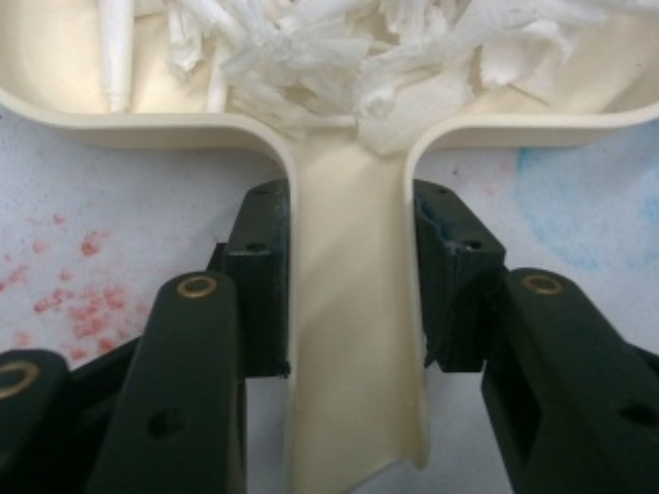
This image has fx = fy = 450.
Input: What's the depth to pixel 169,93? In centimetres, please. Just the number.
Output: 10.5
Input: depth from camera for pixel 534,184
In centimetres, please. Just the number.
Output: 11.4
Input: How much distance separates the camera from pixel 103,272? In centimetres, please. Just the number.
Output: 10.8
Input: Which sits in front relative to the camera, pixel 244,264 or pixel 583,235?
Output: pixel 244,264
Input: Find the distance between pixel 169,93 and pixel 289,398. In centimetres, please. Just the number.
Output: 7.5
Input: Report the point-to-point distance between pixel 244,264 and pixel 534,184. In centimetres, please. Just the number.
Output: 8.0
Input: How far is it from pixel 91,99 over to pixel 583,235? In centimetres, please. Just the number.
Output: 12.5
